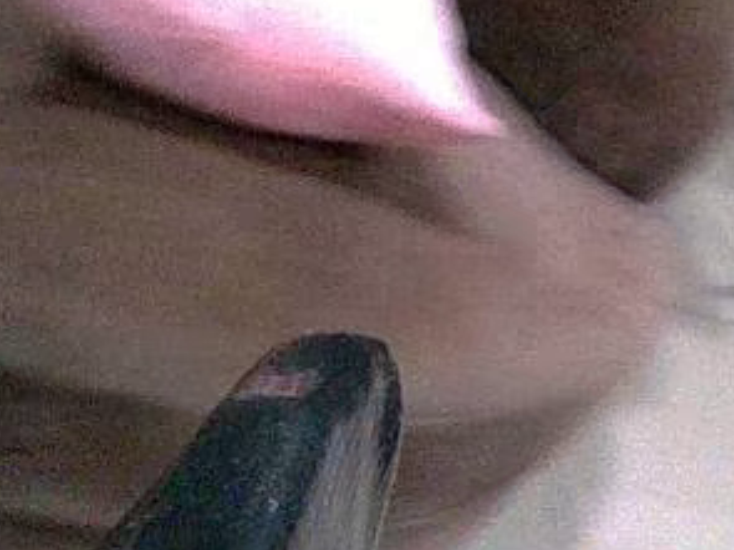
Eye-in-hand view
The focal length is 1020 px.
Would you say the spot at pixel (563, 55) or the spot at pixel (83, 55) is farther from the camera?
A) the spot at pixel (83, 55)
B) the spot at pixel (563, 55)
B
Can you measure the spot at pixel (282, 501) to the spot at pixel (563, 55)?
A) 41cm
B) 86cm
B
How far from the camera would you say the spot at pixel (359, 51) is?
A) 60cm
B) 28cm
A
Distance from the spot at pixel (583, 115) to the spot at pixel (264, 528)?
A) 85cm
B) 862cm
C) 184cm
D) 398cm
A
